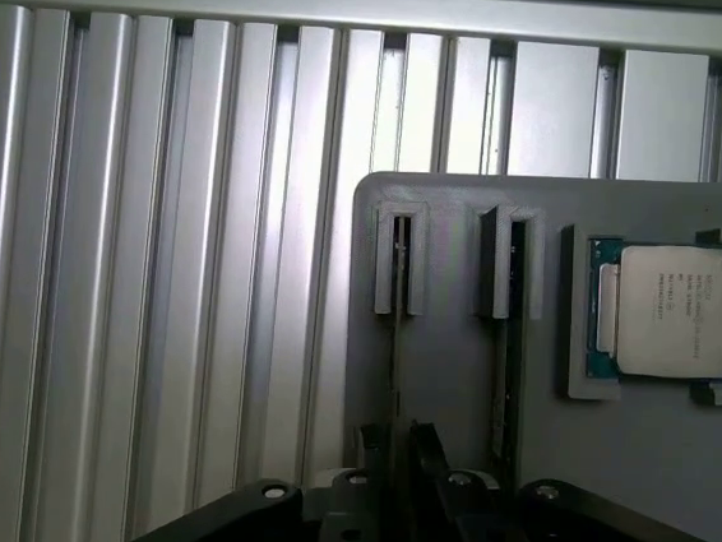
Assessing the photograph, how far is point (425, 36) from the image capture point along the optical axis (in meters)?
0.189

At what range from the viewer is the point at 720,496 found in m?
0.170

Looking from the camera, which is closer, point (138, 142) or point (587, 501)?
point (587, 501)

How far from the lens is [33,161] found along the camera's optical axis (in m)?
0.190

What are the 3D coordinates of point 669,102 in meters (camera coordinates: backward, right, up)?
(-0.185, 0.112, 0.061)

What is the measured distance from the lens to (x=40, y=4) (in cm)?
19.3

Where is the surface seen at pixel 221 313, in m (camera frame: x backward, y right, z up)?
(-0.186, -0.052, -0.016)

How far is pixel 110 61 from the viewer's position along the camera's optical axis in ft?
0.628

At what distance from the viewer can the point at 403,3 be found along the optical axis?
19.0 cm

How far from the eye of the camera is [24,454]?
7.25 inches

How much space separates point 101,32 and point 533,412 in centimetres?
21.3

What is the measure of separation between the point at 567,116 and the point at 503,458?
0.406 feet

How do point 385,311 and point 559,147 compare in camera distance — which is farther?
point 559,147

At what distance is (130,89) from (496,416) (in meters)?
0.180

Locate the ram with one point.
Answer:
(394, 348)

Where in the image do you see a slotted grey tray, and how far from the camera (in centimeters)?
[453, 361], 17.5 centimeters

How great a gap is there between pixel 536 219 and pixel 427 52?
8.0cm

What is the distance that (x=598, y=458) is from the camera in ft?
0.563

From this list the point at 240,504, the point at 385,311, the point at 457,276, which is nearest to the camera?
the point at 240,504
